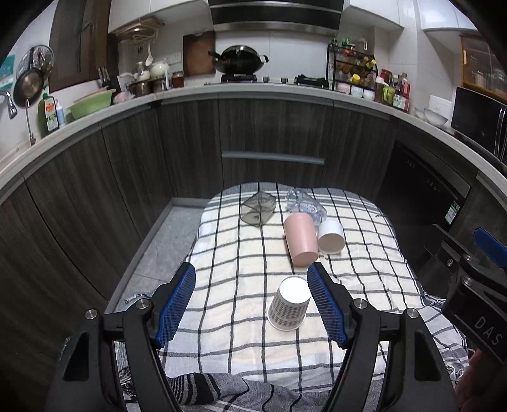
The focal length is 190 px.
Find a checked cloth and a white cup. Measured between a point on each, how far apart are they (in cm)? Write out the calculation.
Checked cloth: pixel (234, 253), depth ≈ 43.9 cm
White cup: pixel (330, 236), depth ≈ 40.8 cm
Difference in the image plane ≈ 21.9 cm
Depth difference = 43.9 - 40.8 = 3.1 cm
Straight-line distance = √(difference in the image plane² + depth difference²) = √(21.9² + 3.1²) = 22.1 cm
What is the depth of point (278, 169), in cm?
108.4
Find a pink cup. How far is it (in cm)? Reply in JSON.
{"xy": [300, 238], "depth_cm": 40.1}
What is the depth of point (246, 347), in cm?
26.9
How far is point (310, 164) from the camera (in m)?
1.038
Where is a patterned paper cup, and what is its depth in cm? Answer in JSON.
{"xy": [289, 304], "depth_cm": 25.3}
